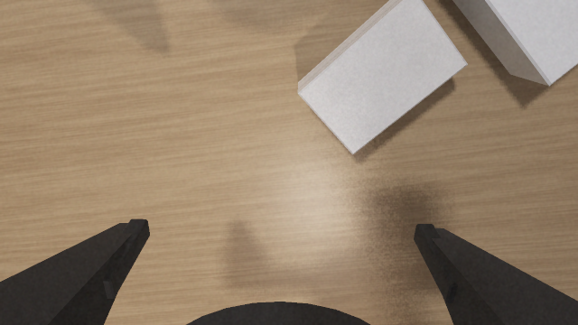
depth order the spot at pixel (286, 277) vs the box near (380, 72) - farther = The spot at pixel (286, 277)
Euclidean distance the box near (380, 72) to the spot at pixel (255, 23) = 0.067 m
depth at the spot at pixel (48, 230) = 0.230 m
the spot at pixel (250, 218) farther than the spot at pixel (68, 1) by = 0.044 m
the spot at pixel (159, 317) camera distance = 0.255 m
